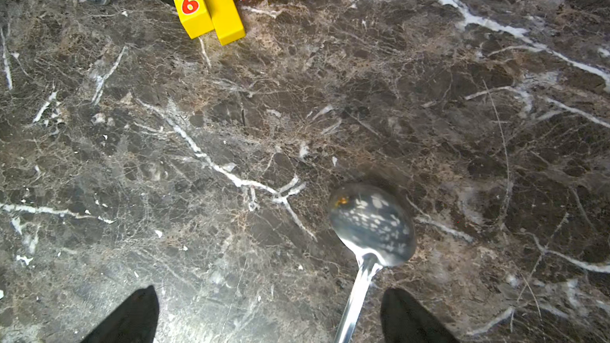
### Relative to the gripper, is the spoon near 371,222 on the left?
(A) No (B) Yes
A

### Tell me which way, left or right, the TCP should go for the yellow block near 226,19.
(A) right (B) left
B

### Depth of the spoon near 371,222 from the viewer?
(A) 0.11m (B) 0.05m (C) 0.03m (D) 0.21m
D

### Operator here: in the gripper camera, should I jog up or down to aim at the yellow block near 226,19?
(A) up (B) down
A

### With 0.36m more along my pointing direction, would I still be short of the yellow block near 226,19?
(A) Yes (B) No
B

